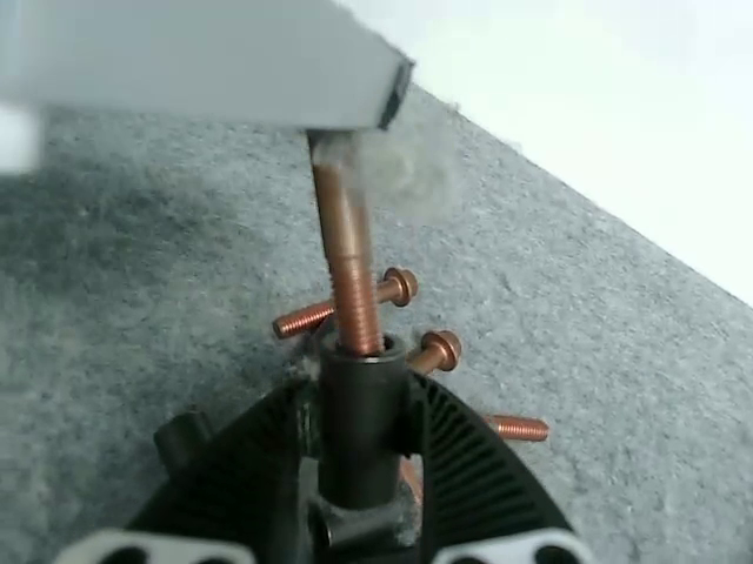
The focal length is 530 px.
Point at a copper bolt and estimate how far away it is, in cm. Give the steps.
Location: (440, 347)
Endpoints: (422, 345), (457, 364)
Size in the image = √((457 - 422)² + (364 - 345)²) = 40 px
Real size ≈ 1.8 cm
Depth = focal length · real size / size in the image = 530 · 1.8 / 40 = 23.9 cm
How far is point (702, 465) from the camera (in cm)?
26.6
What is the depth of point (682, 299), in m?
0.38
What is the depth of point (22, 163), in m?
0.25
